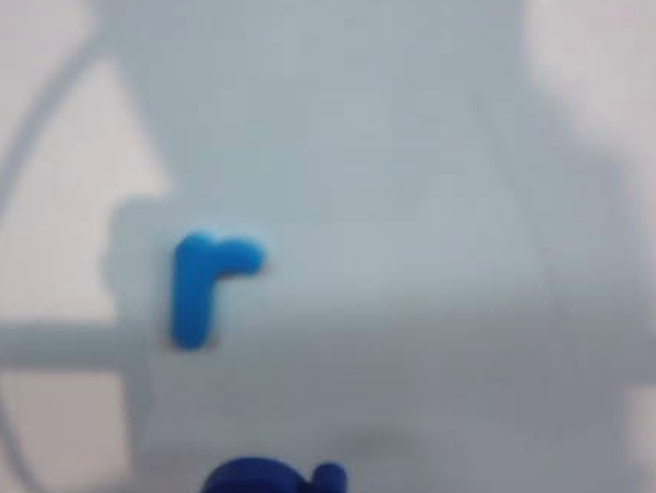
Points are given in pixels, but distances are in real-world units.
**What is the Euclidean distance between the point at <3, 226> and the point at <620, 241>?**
Approx. 11.9 centimetres

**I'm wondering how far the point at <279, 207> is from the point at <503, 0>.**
Approx. 5.4 centimetres

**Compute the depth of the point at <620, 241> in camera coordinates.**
Approx. 13.3 centimetres

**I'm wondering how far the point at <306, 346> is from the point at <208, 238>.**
Approx. 3.0 centimetres

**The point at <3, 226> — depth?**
Approx. 13.6 centimetres

